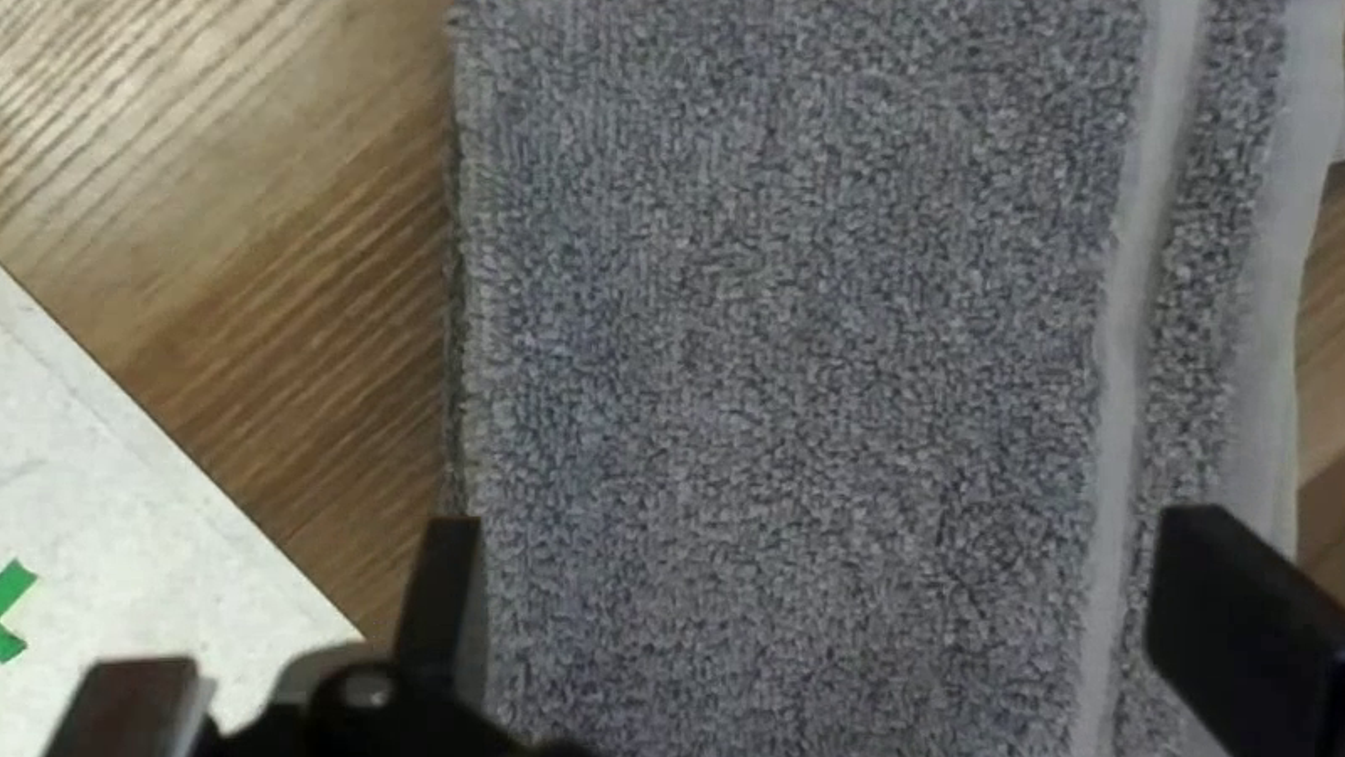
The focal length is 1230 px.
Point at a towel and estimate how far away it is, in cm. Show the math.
Position in the image: (801, 323)
Opposite edges: (454, 393), (1296, 402)
Span in the image = √((1296 − 454)² + (402 − 393)²) = 842 px
Physical span ≈ 17.7 cm
Depth = focal length × physical span / span in the image = 1230 × 17.7 / 842 = 25.9 cm
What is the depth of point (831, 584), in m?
0.27
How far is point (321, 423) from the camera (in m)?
0.26
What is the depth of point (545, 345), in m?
0.25
